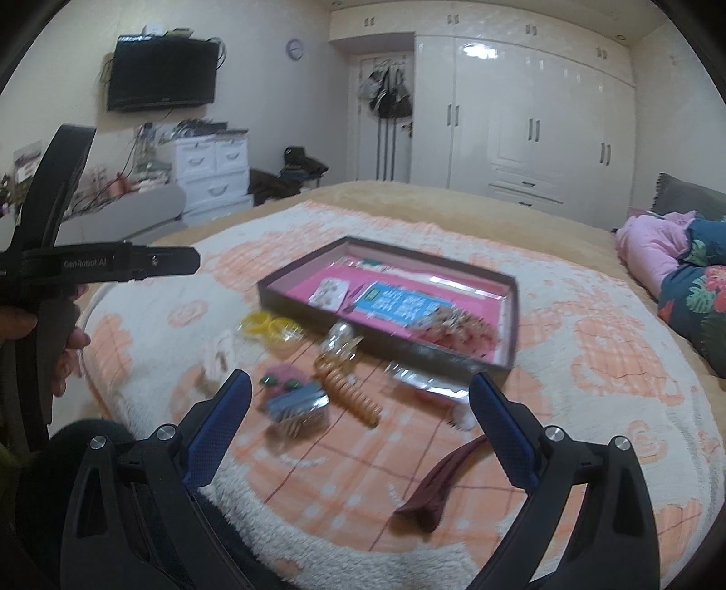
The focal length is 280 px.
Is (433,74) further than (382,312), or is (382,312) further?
(433,74)

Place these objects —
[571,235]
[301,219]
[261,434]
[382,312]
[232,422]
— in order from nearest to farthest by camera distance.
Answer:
1. [232,422]
2. [261,434]
3. [382,312]
4. [301,219]
5. [571,235]

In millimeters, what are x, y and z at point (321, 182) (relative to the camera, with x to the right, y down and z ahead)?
(-449, -1342, 3012)

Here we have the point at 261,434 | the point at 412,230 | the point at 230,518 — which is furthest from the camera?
the point at 412,230

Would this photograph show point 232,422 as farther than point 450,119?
No

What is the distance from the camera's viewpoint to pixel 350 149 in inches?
128.47

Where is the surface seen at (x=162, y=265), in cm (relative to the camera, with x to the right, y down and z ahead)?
(-11.7, -1.9, 13.4)

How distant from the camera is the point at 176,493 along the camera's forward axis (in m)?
0.042

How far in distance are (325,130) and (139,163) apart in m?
2.256

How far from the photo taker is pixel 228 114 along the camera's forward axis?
1582 millimetres

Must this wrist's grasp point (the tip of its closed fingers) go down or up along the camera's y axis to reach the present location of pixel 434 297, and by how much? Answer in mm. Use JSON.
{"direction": "up", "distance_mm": 39}

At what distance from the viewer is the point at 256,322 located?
0.296 metres

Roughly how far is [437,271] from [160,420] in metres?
0.430

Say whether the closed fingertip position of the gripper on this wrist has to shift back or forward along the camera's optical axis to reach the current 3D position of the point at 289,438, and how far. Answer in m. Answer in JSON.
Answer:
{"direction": "forward", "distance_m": 0.058}

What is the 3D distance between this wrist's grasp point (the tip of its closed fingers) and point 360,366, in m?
0.142

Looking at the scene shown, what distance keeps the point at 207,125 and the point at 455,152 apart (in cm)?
216.8

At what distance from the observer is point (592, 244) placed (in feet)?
2.868

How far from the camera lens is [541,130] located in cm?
183.4

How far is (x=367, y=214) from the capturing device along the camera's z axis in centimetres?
79.9

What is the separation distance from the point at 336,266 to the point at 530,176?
257.5cm

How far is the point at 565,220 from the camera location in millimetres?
1294

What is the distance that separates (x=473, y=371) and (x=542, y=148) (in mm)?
2759

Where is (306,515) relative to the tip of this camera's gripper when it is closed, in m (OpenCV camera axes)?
(-0.036, 0.103, 0.007)

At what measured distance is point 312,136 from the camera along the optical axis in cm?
260.0

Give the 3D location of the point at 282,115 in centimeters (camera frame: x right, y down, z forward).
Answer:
(-71.7, -169.1, 209.1)

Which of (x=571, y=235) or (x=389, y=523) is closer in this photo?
(x=389, y=523)

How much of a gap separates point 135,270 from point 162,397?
16.1 cm
